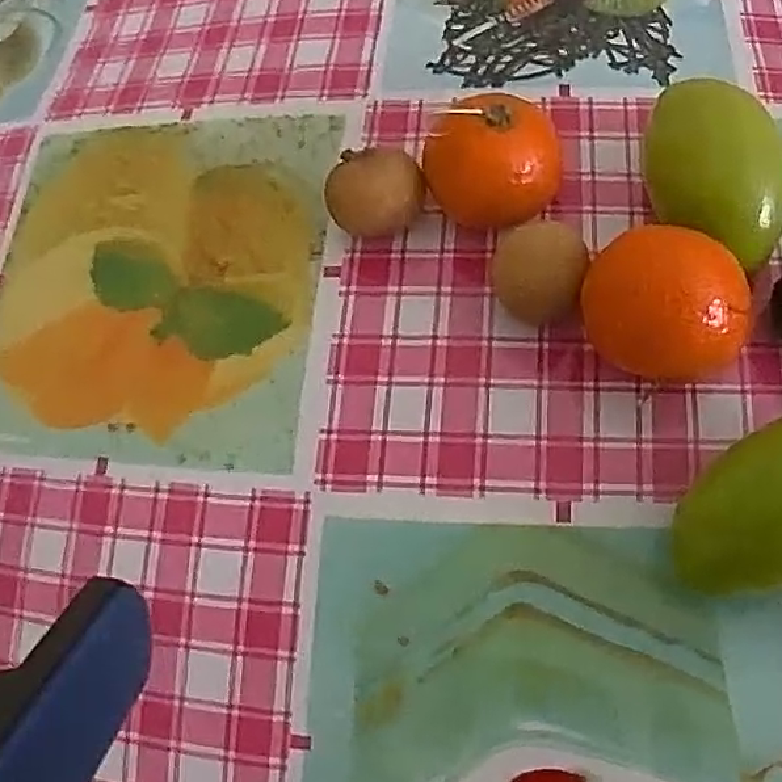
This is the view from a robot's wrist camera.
(1) Suppose the image were accidentally flipped horizontally. Would the small brown fruit at column 541, row 261 then show up to the right or left of the large orange at column 664, row 297?
[A] right
[B] left
Solution: A
(2) If I tell someone standing where the camera is to look right of the small brown fruit at column 541, row 261 to find the large orange at column 664, row 297, is that correct advice?
[A] yes
[B] no
Solution: A
